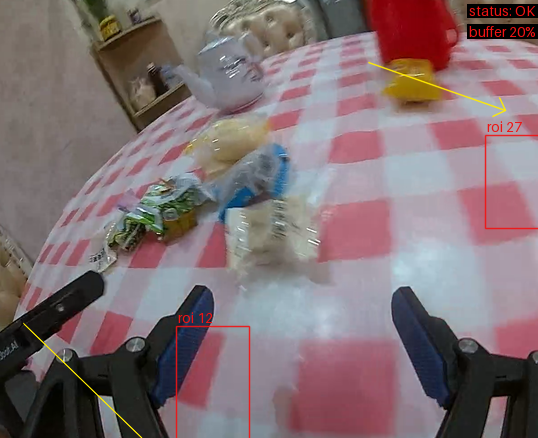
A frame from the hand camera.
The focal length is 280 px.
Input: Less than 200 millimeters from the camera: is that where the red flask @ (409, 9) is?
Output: no
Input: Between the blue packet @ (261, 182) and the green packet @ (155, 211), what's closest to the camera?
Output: The blue packet is nearer.
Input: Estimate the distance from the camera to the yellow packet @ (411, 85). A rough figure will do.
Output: It's 266 millimeters away.
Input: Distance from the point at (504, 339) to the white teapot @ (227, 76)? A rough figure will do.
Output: My estimate is 520 millimeters.
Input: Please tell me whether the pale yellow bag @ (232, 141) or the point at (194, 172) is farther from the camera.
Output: The point at (194, 172) is more distant.
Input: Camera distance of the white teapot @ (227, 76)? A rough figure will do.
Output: Looks like 450 millimeters.
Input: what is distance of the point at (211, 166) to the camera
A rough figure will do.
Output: I'd say 332 millimeters.
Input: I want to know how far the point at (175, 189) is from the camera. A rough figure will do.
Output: 281 millimeters.
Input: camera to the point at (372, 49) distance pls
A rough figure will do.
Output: That's 530 millimeters.
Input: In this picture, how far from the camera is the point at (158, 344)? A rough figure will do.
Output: Depth: 78 millimeters.
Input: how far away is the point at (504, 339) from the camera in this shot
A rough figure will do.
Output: Around 98 millimeters.
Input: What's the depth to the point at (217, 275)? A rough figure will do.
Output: The point at (217, 275) sits about 225 millimeters away.
